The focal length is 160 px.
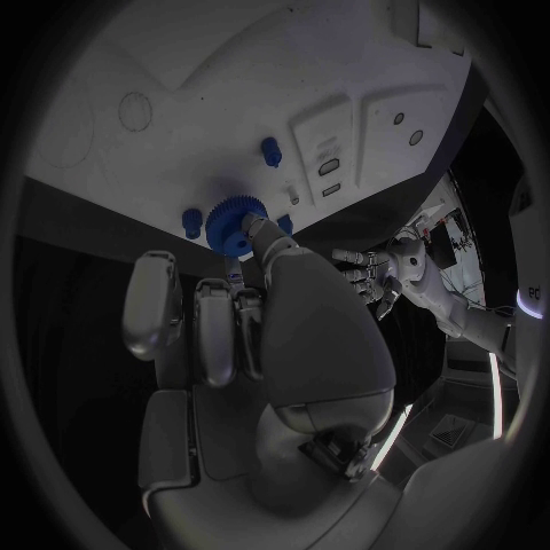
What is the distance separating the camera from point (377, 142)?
11.6 cm

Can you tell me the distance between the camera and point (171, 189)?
114 millimetres

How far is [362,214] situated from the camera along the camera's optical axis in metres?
0.274

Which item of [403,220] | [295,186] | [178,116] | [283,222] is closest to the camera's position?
[178,116]

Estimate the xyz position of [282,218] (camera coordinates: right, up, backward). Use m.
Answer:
(0.016, 0.063, -0.210)

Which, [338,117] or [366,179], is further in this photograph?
[366,179]

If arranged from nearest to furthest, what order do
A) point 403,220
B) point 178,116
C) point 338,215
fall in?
1. point 178,116
2. point 338,215
3. point 403,220

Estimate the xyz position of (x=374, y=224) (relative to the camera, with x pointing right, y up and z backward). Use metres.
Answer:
(0.264, 0.103, -0.336)

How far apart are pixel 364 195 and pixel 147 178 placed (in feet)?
0.925

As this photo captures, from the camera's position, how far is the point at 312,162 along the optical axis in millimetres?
129

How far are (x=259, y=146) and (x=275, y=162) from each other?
0.77 inches

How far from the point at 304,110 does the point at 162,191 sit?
0.131 m

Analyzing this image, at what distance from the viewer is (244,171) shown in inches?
5.10

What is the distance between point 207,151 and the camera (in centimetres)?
10.0

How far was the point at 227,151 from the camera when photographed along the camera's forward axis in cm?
10.7

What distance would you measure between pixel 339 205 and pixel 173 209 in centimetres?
22.6

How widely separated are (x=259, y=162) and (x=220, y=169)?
0.035 m

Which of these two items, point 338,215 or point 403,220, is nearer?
point 338,215

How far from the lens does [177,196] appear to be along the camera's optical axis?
4.85 inches

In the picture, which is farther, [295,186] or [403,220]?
[403,220]

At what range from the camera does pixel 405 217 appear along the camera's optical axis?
13.85 inches

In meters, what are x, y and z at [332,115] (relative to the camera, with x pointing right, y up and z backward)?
(0.048, 0.100, -0.090)

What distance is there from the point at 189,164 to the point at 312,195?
0.137 m
